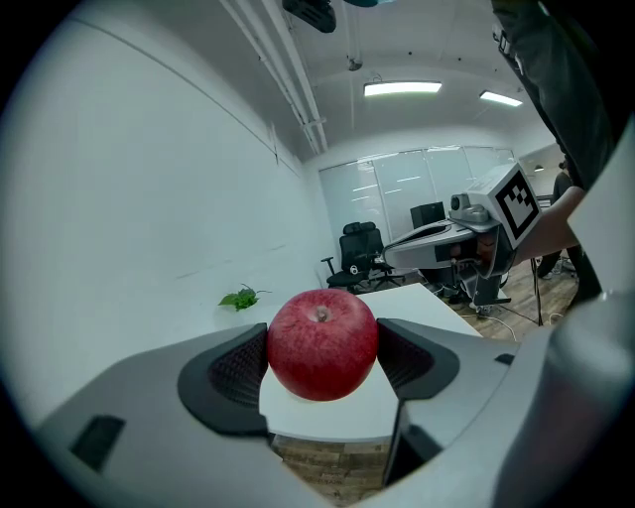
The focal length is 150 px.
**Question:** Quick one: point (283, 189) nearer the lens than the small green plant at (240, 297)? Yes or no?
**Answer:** no

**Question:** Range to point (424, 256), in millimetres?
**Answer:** ~148 mm

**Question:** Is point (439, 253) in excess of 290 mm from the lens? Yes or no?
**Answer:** no

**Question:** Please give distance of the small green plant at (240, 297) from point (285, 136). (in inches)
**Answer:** ~98.1 in

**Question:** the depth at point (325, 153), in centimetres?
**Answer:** ~260.6 cm

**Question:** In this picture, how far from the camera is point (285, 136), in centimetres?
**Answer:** ~200.9 cm

